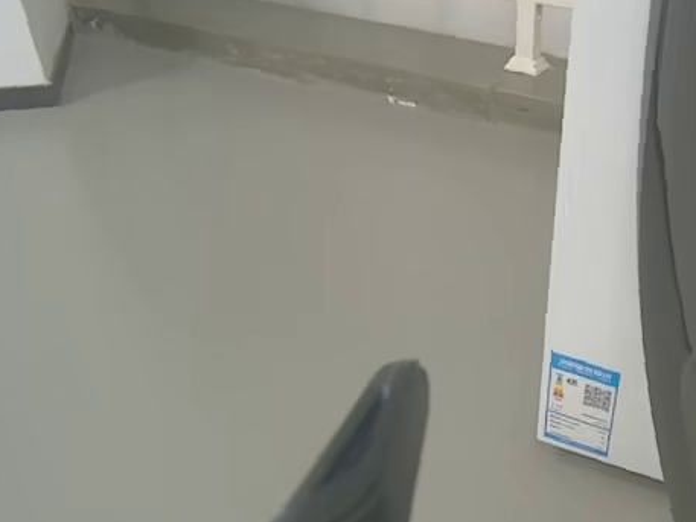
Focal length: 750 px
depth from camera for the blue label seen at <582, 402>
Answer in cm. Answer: about 59.0 cm
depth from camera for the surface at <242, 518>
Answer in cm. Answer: about 62.5 cm
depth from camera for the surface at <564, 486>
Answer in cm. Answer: about 63.2 cm
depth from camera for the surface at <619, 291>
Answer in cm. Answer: about 52.5 cm
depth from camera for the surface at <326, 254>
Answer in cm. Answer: about 93.1 cm
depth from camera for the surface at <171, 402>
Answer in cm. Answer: about 73.7 cm
